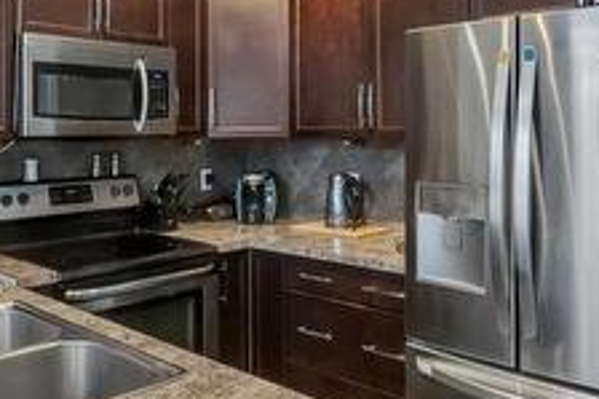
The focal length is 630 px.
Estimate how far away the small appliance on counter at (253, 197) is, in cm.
333.2
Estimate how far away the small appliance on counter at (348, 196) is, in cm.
311.7
